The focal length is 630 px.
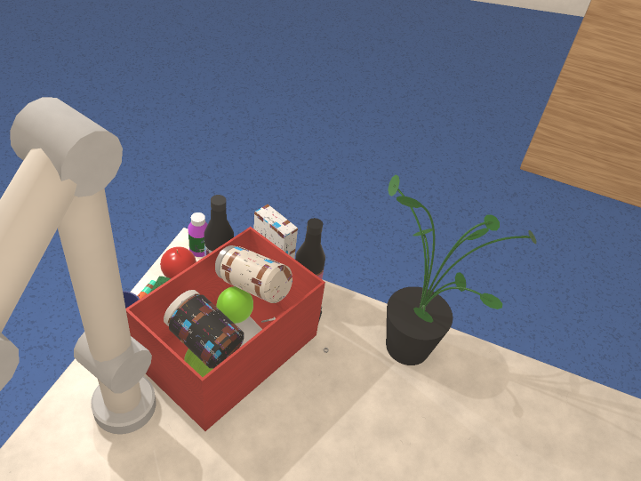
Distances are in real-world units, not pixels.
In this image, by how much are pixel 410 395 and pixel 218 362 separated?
1.262ft

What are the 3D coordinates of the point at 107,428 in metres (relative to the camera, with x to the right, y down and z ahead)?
(-0.371, 0.328, 1.094)

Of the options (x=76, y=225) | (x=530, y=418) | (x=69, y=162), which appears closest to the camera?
(x=69, y=162)

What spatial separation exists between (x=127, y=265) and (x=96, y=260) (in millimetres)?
1544

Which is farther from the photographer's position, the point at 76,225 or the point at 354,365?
the point at 354,365

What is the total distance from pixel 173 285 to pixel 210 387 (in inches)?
8.44

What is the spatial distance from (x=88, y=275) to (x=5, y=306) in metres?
0.20

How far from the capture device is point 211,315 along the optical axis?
1096mm

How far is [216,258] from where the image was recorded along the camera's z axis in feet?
3.98

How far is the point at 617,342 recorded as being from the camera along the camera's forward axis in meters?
2.29

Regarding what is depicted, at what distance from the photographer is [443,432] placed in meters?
1.17

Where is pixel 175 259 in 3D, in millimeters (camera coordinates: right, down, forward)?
(-302, 39, 1312)

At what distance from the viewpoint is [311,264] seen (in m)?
1.24

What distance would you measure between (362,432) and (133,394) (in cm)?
41.4

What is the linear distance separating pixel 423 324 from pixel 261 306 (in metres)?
0.35

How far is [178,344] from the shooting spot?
4.079 ft

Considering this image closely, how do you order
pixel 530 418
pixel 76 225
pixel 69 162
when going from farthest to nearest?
pixel 530 418
pixel 76 225
pixel 69 162

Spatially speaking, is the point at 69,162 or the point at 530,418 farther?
the point at 530,418

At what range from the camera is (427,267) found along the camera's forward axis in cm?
115.8

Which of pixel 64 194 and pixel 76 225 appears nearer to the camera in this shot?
pixel 64 194

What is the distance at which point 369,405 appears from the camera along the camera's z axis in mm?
1196

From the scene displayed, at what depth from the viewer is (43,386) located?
1.94 m

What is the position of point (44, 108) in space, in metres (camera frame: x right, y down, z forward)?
(-0.307, -0.147, 0.703)
